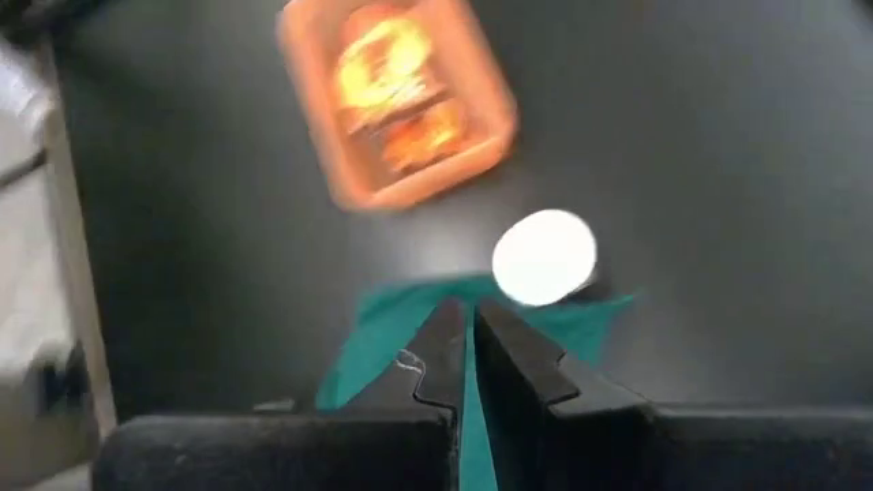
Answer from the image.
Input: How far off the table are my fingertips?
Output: 23.5 cm
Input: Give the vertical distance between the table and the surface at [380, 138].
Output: 4.0 cm
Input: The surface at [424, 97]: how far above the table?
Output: 3.9 cm
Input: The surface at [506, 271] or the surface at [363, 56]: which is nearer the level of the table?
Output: the surface at [363, 56]
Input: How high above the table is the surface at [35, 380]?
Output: 3.4 cm
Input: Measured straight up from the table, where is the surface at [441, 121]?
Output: 3.3 cm
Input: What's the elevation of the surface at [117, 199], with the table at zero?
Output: 0.0 cm
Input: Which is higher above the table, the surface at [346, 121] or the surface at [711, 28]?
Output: the surface at [346, 121]
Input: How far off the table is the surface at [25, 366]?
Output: 3.3 cm
